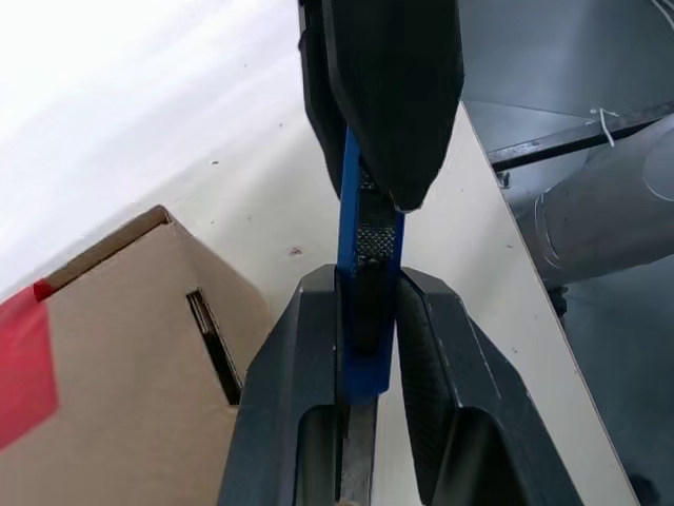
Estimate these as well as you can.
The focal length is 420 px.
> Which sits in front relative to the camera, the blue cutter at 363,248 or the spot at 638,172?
The blue cutter at 363,248
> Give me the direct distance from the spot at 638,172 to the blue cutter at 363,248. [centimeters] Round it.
30 centimeters
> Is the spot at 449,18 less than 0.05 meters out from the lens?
No
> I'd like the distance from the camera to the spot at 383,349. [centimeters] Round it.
10 centimeters
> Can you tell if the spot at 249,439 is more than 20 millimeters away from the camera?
Yes
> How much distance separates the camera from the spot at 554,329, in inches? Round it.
6 inches
